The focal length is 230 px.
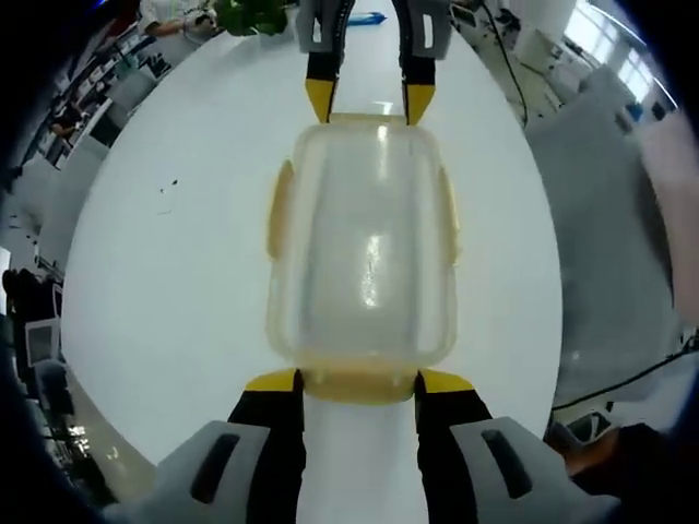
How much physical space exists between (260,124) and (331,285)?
0.29 meters

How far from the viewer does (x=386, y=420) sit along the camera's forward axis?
19.2 cm

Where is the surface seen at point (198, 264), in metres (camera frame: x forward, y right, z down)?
(0.240, -0.197, 0.003)

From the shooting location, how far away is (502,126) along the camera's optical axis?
290 mm

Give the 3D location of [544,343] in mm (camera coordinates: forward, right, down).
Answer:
(203, 231, 100)

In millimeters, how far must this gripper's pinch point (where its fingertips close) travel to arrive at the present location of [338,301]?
66

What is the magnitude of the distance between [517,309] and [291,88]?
1.611ft

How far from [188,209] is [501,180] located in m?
0.44

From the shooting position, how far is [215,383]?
0.20 m

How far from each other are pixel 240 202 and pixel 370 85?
293 millimetres

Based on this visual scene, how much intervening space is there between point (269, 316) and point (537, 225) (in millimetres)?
349

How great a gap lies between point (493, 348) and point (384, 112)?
0.34 meters

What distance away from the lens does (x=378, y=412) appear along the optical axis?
195mm

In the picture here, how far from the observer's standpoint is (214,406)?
7.65 inches

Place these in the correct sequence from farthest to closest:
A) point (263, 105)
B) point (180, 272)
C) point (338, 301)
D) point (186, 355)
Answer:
point (263, 105) > point (180, 272) > point (186, 355) > point (338, 301)

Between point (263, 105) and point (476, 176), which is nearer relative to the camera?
point (476, 176)

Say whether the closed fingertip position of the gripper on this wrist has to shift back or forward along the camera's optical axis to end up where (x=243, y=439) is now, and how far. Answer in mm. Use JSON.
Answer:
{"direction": "back", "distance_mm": 75}

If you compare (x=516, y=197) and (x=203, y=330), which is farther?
(x=516, y=197)

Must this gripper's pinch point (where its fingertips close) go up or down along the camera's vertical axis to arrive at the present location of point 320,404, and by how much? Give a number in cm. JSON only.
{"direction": "down", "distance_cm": 9.1}

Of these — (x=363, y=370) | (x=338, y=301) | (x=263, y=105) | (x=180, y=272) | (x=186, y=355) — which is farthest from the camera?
(x=263, y=105)

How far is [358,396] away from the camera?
110 millimetres

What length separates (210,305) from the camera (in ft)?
0.74

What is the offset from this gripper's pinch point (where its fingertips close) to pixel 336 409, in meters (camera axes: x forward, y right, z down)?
(0.072, -0.017, 0.096)

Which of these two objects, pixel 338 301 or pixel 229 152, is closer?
pixel 338 301

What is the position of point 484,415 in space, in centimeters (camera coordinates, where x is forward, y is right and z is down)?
(6.0, 4.6, 5.5)

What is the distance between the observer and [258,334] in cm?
21.8

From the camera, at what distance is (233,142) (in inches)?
11.46
